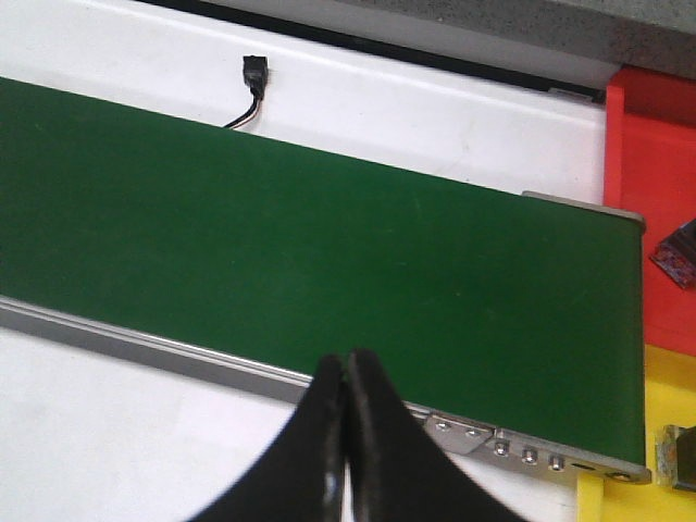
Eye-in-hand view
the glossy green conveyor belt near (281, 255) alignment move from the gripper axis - left: 4cm; down: 4cm
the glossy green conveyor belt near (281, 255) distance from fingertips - 21cm
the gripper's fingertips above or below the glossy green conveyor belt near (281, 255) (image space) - below
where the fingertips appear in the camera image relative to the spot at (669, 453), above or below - above
